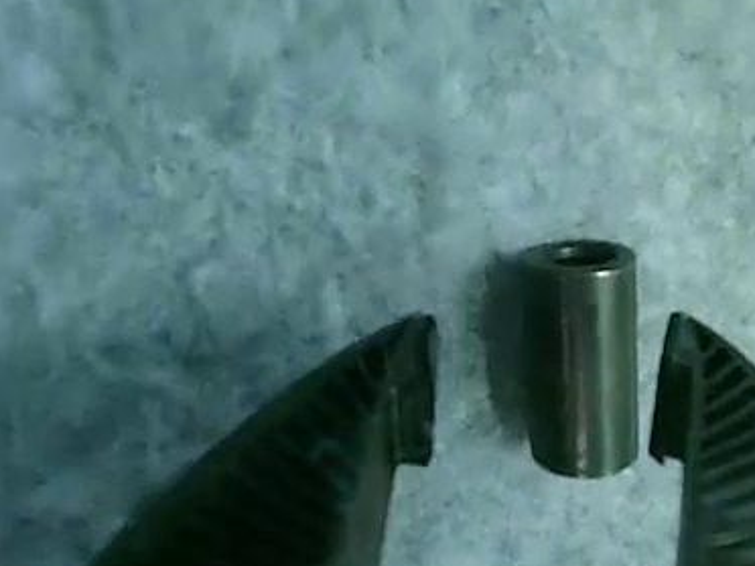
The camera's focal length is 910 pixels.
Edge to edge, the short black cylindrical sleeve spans 1.8 cm.
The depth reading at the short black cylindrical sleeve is 14.3 cm.
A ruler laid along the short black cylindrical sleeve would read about 3.8 cm.
